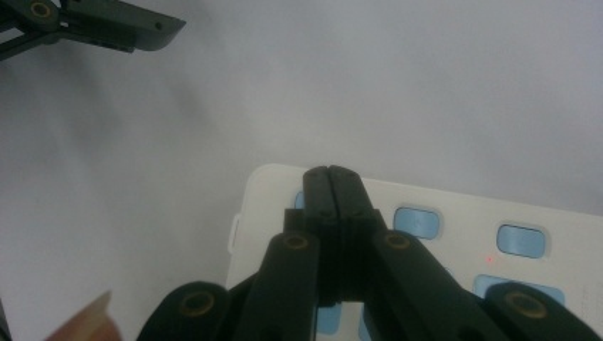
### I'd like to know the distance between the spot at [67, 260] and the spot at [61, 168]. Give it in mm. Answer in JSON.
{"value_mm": 51}

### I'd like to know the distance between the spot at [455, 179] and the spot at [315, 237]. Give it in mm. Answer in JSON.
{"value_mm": 115}

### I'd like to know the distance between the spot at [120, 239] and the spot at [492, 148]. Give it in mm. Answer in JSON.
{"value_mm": 202}

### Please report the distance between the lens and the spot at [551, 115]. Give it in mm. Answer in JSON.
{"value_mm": 160}

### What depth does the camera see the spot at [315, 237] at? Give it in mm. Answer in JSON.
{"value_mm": 74}

